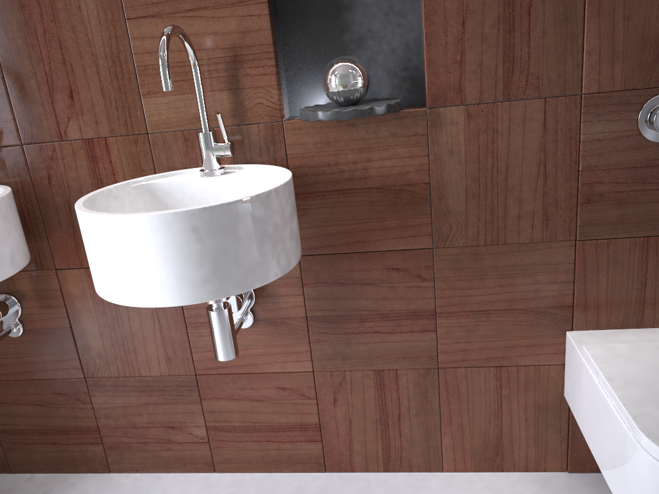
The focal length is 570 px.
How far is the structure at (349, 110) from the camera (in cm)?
124.3
